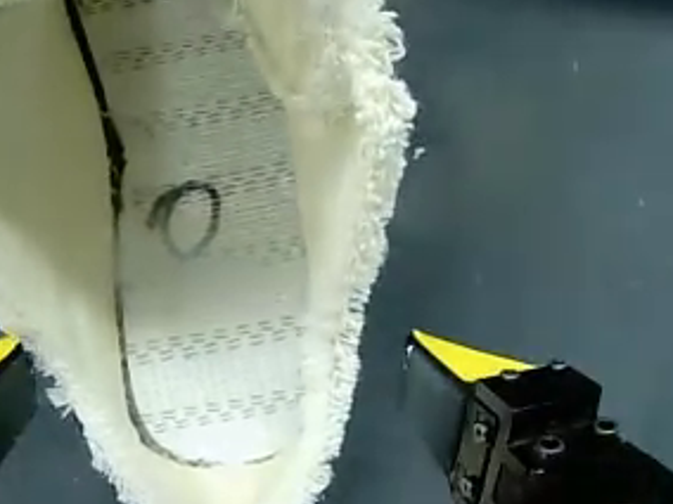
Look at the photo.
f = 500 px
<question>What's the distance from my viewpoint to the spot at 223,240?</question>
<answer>156 millimeters</answer>
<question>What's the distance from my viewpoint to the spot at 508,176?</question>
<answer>184 millimeters</answer>
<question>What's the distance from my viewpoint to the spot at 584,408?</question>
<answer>82 millimeters</answer>
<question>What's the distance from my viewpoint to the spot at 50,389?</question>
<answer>143 millimeters</answer>
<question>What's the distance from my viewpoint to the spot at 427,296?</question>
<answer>179 millimeters</answer>
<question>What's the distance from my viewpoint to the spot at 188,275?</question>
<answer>153 millimeters</answer>
